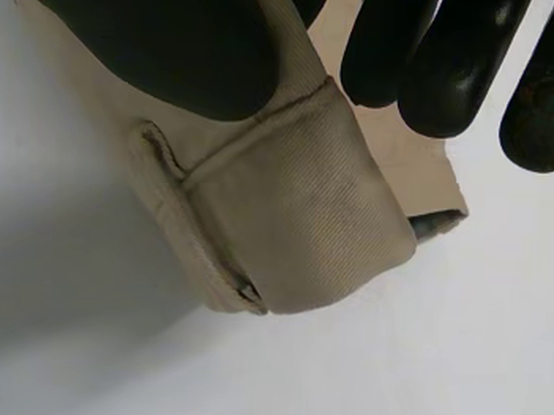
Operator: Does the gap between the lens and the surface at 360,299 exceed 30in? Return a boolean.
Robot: false
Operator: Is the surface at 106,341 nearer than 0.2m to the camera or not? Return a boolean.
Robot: false
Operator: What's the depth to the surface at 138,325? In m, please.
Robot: That's 0.284m.
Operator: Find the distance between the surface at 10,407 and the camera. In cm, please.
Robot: 25.0cm or so.
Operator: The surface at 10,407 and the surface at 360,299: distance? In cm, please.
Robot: That's roughly 18.6cm.
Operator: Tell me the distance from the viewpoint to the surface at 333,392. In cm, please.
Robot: Estimated at 33.4cm.
